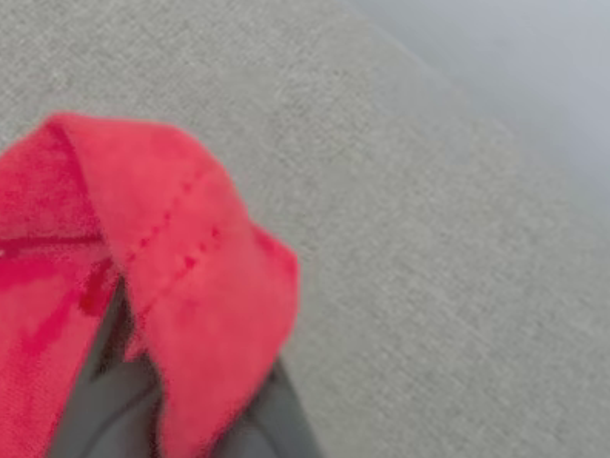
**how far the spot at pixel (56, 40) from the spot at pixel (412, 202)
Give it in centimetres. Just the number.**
16.0

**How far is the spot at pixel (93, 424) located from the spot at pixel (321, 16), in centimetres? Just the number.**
31.3

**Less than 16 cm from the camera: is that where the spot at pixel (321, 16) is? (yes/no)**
no

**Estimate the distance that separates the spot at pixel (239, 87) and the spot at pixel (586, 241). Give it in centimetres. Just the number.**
17.2

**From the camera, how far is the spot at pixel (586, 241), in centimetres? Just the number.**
36.3

